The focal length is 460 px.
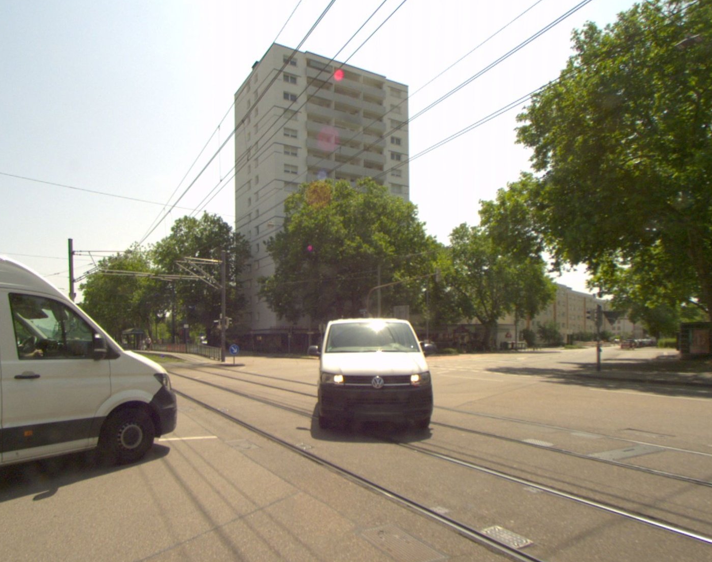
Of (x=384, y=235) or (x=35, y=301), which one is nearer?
(x=35, y=301)

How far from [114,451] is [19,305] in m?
2.00

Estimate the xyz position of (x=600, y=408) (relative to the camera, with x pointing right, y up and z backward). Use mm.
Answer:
(5532, -2991, -11254)

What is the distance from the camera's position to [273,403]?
1129 cm

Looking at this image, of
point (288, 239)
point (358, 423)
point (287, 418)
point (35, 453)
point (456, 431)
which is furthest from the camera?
point (288, 239)

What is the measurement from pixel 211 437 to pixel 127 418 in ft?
6.84

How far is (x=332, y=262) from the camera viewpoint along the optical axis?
5076 centimetres

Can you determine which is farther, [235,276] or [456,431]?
[235,276]

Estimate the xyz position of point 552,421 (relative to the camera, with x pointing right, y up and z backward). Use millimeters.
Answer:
(3750, -2770, -9356)

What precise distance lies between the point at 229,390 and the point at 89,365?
31.8ft

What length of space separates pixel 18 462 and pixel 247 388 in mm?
10650

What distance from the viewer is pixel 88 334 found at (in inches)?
200

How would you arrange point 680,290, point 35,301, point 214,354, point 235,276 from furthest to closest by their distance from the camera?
point 235,276 → point 680,290 → point 214,354 → point 35,301

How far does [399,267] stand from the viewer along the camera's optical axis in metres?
59.4

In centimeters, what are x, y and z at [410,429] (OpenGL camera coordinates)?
(91, -265, -813)

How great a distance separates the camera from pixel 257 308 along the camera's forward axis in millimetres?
74028

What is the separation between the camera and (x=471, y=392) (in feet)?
46.6

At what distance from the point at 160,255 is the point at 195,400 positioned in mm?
67687

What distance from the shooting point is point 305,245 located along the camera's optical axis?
166 ft

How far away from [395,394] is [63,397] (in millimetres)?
4790

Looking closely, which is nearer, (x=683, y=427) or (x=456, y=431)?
(x=456, y=431)

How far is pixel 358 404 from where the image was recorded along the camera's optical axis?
7358mm

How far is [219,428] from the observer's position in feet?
26.6
